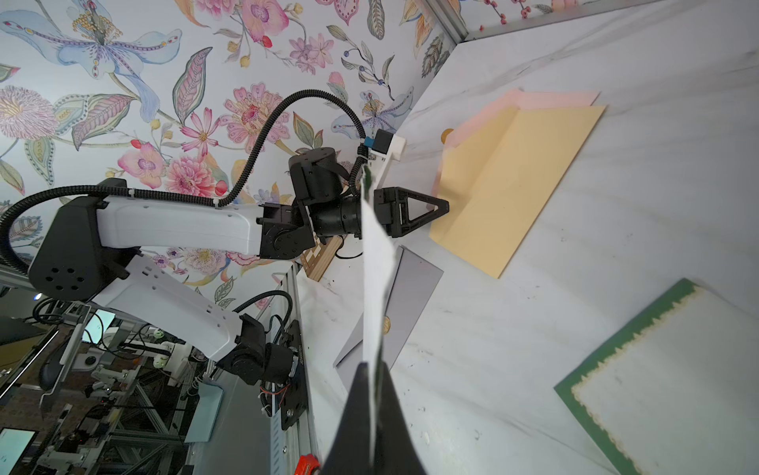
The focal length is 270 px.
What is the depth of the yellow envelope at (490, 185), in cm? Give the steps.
Real span ≈ 22.0 cm
Endpoints: (450, 250), (538, 109)
Span in the image = √((538 − 450)² + (250 − 109)²) = 166 px
Depth = focal length × real span / span in the image = 270 × 22.0 / 166 = 35.8 cm
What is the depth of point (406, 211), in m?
0.364
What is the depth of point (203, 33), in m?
0.550
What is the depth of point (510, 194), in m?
0.345
